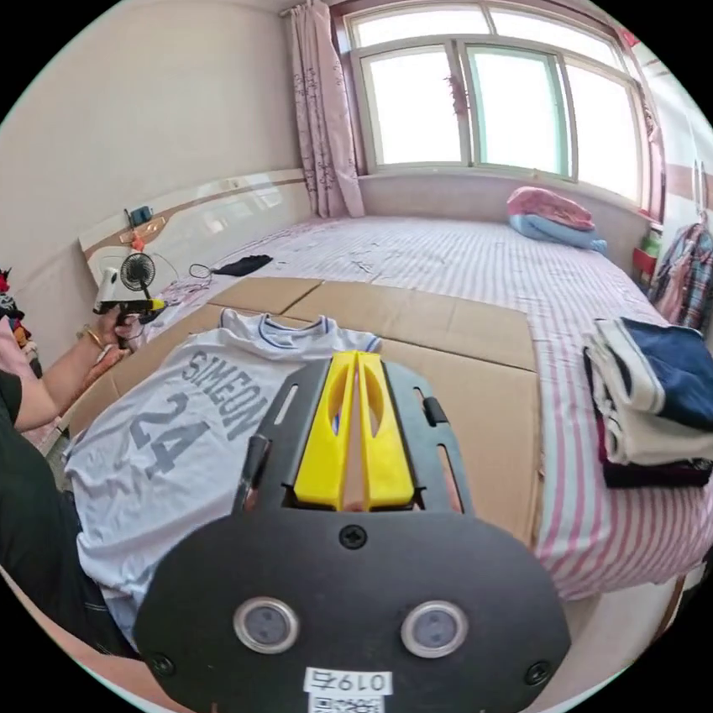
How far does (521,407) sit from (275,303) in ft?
2.238

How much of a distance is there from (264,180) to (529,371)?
2138 mm

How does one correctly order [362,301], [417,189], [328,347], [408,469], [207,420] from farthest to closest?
[417,189]
[362,301]
[328,347]
[207,420]
[408,469]

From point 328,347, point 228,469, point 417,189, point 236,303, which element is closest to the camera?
point 228,469

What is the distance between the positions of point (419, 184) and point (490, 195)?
23.22 inches

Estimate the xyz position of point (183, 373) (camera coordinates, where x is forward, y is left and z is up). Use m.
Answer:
(0.463, 0.403, -0.038)

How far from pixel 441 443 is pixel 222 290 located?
110.5cm

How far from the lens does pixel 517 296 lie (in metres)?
0.603

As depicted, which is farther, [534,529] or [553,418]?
[553,418]

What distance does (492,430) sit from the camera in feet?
0.948

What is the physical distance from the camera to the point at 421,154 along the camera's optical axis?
1.699 metres

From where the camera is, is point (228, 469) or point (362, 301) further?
point (362, 301)

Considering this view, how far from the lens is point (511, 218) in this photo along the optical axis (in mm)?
1223

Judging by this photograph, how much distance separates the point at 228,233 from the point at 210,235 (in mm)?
142

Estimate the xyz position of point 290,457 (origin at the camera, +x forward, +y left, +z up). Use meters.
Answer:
(0.068, 0.020, -0.031)

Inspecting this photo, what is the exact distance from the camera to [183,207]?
3.501ft

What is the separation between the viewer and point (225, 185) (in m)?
1.264

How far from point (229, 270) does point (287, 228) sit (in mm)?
901

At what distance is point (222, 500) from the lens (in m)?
0.246

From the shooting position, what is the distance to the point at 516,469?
9.32 inches

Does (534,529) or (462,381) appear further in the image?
(462,381)

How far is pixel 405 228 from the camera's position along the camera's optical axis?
1403 millimetres

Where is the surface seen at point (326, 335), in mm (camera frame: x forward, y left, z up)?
(507, 66, 46)
